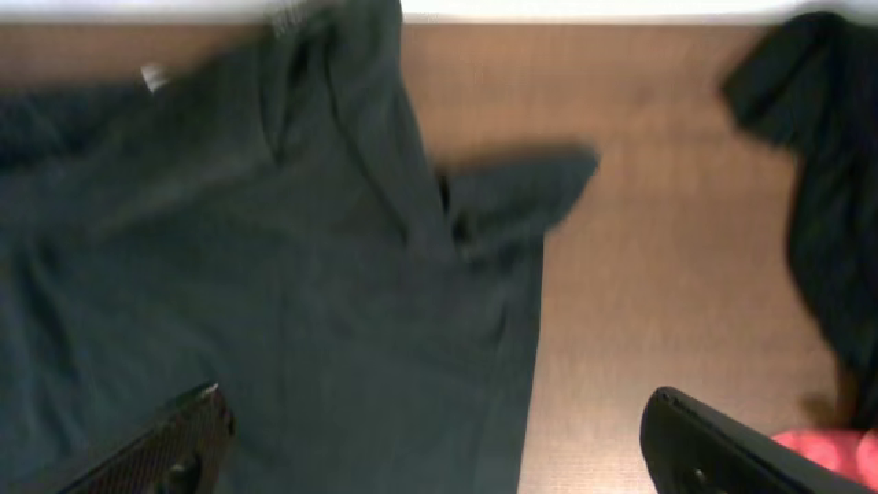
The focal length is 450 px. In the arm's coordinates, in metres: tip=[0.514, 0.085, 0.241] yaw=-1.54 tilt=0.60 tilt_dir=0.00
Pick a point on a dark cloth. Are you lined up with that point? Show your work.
Dark cloth: at (244, 249)
Going straight down, the gripper lands at: (430, 348)
Gap right in the picture ≈ -0.145 m
Gap up in the picture ≈ 0.075 m
Picture right, in the arm's axes = (cos(yaw), sin(yaw)) = (cos(-1.54), sin(-1.54)) = (0.031, -1.000)
Picture up, in the arm's axes = (-sin(yaw), cos(yaw)) = (1.000, 0.031)
Move = gap right × picture right + gap up × picture up = -0.145 × (0.031, -1.000) + 0.075 × (1.000, 0.031) = (0.071, 0.147) m
New position = tip + move = (0.514, 0.085) + (0.071, 0.147) = (0.585, 0.232) m
Distance to move = √(0.071² + 0.147²) = 0.163 m
Lined up (within 0.02 m)? 0.163 ≥ 0.02, so no
